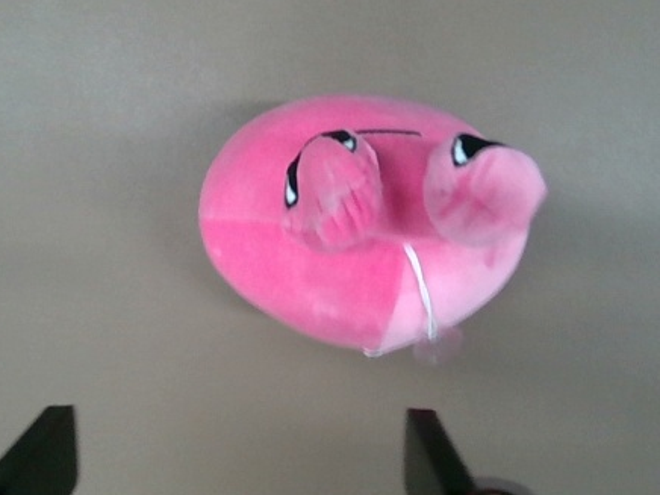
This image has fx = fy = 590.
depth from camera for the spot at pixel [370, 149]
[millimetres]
248
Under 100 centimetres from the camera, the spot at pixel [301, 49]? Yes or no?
yes
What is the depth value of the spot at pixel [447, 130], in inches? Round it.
12
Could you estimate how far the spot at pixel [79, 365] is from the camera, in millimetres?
424
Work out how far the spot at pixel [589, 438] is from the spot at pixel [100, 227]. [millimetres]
395
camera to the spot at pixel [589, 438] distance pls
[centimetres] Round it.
46
